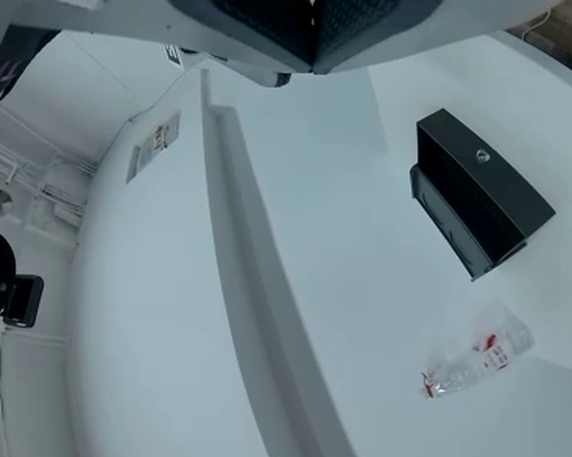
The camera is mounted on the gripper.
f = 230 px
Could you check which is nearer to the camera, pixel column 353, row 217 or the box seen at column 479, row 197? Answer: The closer one is the box seen at column 479, row 197.
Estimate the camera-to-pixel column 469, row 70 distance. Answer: About 188 mm.
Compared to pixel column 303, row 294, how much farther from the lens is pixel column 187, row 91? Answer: 801 mm, approximately.
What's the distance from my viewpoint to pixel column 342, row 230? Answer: The depth is 779 mm.
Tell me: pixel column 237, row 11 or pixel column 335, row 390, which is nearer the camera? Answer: The closer one is pixel column 237, row 11.
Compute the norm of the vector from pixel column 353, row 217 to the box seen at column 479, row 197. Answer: Around 462 mm, point to point.
